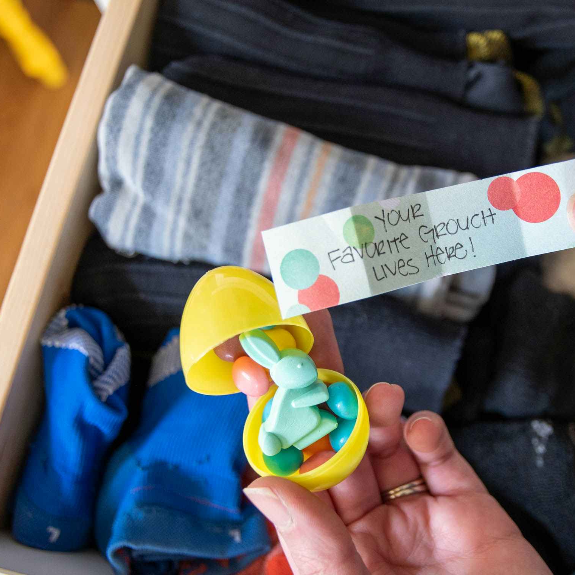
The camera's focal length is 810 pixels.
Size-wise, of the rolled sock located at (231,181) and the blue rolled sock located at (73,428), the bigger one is the rolled sock.
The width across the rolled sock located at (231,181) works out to 7.2 centimetres.
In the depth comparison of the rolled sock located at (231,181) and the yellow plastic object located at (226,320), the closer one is the yellow plastic object.
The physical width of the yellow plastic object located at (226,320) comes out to 4.4 centimetres.
